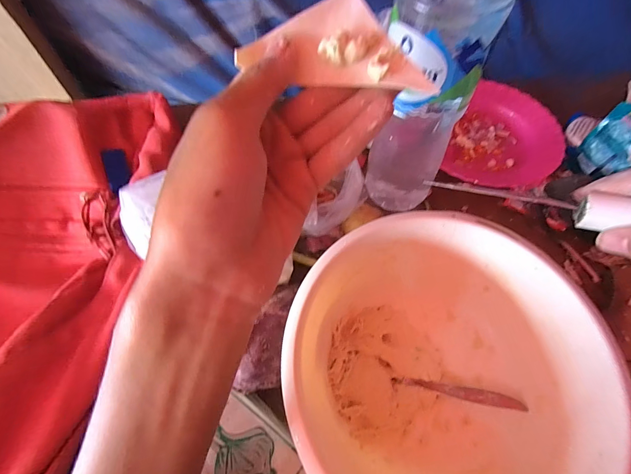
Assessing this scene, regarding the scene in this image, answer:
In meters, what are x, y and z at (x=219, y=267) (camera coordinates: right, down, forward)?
(-0.037, 0.012, 0.124)

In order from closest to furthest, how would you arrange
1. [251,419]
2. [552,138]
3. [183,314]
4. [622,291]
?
[183,314] → [251,419] → [622,291] → [552,138]

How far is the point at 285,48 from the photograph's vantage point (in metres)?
0.149

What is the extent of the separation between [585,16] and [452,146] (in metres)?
0.667

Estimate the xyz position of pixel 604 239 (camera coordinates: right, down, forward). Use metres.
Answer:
(0.169, 0.001, 0.172)

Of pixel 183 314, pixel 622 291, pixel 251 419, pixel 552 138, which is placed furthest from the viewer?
pixel 552 138

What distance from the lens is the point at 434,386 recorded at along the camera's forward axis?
0.286m

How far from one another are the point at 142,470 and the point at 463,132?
51.1 centimetres

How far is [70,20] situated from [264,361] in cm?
76.7

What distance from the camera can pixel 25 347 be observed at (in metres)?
0.264

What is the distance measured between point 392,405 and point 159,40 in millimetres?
771

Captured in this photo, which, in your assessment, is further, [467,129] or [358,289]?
[467,129]

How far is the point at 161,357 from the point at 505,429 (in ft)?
0.983

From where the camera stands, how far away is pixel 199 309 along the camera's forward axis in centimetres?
12.6

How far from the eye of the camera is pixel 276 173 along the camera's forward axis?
0.161 meters

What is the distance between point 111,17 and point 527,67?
0.904m

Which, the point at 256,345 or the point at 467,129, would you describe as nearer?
the point at 256,345

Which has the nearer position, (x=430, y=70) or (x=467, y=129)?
(x=430, y=70)

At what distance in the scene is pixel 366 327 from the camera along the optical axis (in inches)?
12.43

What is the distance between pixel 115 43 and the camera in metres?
0.666

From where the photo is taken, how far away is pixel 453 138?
462 millimetres

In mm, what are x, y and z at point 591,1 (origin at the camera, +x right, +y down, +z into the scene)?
(651, -553, 685)

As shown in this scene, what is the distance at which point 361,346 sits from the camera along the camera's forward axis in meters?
0.305
